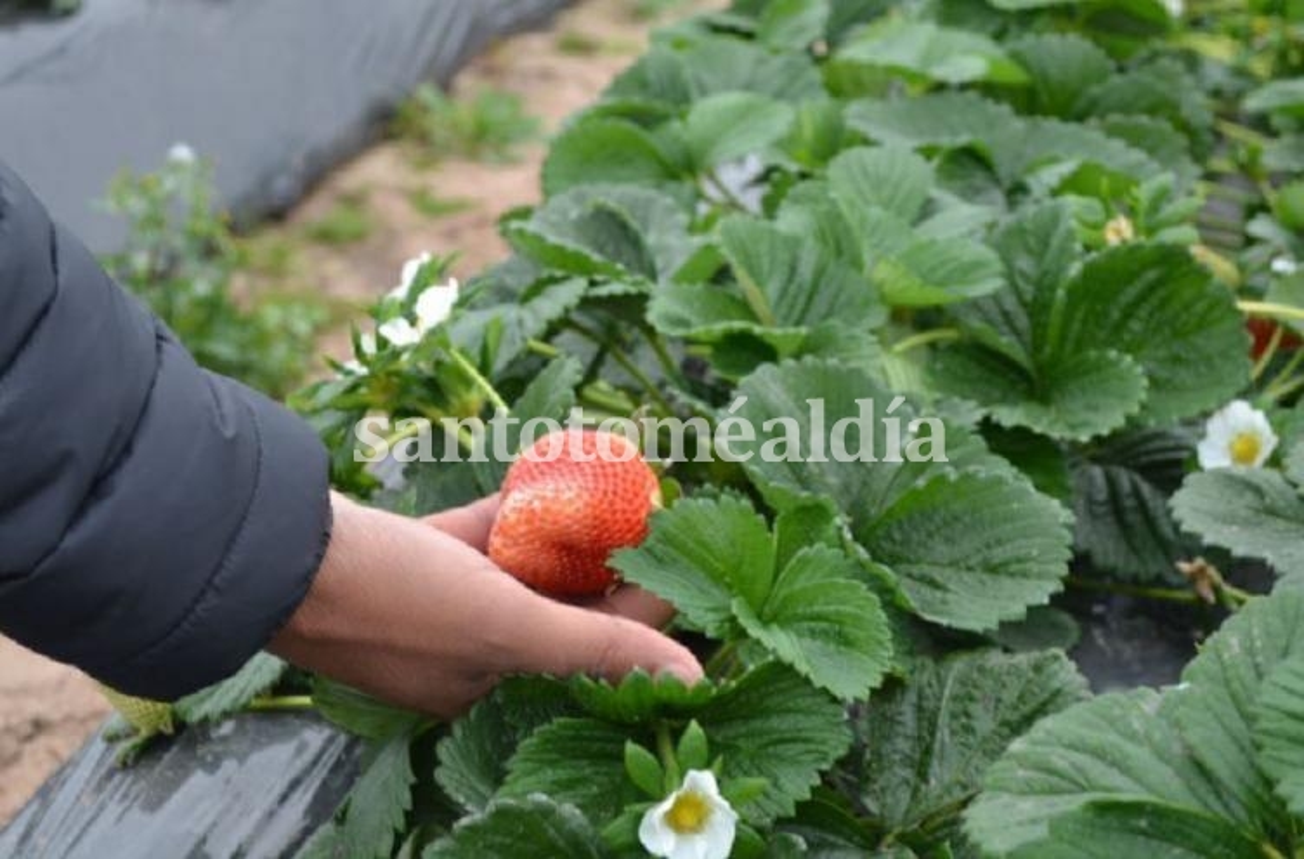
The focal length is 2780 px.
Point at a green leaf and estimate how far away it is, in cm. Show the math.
Pixel: (909, 504)
Opposite edges: (743, 382), (1055, 590)
Apparent size = sqrt((1055 - 743)**2 + (590 - 382)**2) = 375 px
Physical size ~ 12.3 cm
Depth = focal length * physical size / apparent size = 2780 * 12.3 / 375 = 91.2 cm
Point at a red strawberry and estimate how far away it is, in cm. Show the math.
Pixel: (573, 511)
Opposite edges: (517, 577), (630, 441)
Apparent size = sqrt((630 - 517)**2 + (577 - 441)**2) = 177 px
Physical size ~ 5.7 cm
Depth = focal length * physical size / apparent size = 2780 * 5.7 / 177 = 89.5 cm
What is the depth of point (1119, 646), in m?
1.001
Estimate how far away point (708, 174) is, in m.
1.217
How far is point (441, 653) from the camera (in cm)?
86.4
